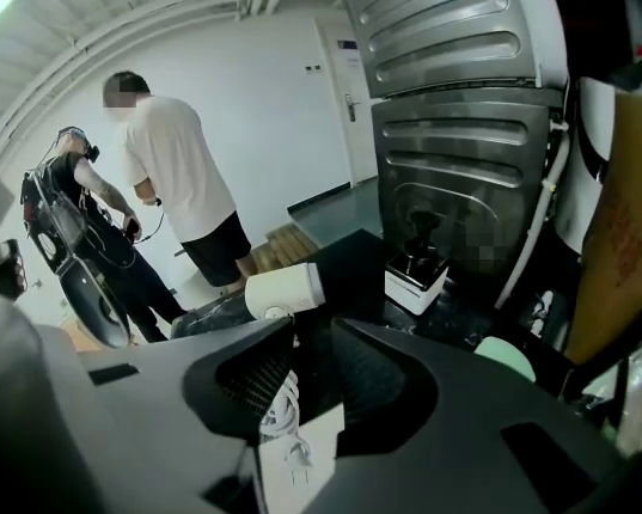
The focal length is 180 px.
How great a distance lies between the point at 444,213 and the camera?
1.553 ft

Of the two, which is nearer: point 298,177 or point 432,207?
point 432,207

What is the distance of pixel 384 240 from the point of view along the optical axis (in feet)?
1.323

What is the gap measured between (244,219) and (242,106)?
3.853ft

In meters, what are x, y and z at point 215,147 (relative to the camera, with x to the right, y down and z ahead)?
(-1.018, -1.034, 1.394)

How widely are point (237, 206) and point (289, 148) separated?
84.2cm

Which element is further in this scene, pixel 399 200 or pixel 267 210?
pixel 267 210

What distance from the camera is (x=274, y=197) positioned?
1.904 meters

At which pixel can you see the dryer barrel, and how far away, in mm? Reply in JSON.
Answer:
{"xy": [283, 288], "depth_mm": 263}

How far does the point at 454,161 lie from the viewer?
364mm

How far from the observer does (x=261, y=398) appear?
0.254 ft

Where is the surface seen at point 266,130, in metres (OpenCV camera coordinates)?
(-0.549, -1.254, 1.504)

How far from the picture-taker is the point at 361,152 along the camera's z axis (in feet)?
6.790

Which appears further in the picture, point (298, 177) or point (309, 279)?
point (298, 177)

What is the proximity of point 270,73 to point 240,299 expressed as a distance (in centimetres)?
208.1

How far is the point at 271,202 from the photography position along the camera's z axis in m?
1.919

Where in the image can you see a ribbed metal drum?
[462,90]

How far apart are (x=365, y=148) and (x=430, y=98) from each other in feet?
6.709

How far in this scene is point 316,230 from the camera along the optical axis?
1.678m
